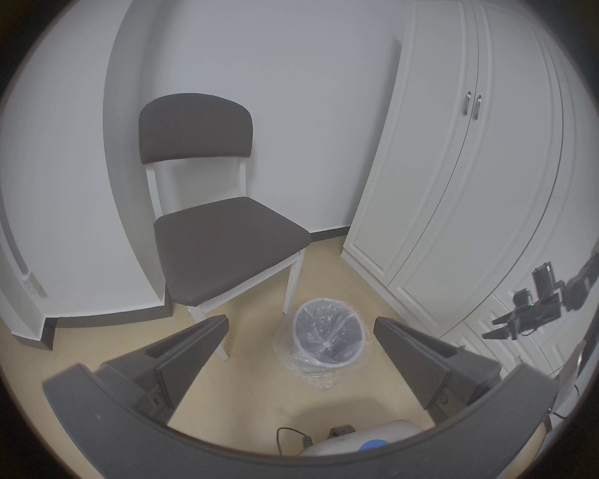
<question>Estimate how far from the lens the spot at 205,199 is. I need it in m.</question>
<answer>0.660 m.</answer>
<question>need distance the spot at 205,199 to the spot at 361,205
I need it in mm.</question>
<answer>833 mm.</answer>
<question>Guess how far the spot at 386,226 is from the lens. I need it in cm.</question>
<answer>79.0 cm.</answer>
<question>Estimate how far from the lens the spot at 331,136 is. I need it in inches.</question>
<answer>31.4 in.</answer>
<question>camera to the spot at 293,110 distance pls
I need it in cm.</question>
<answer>62.0 cm.</answer>
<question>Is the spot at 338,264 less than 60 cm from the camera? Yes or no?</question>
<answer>No.</answer>
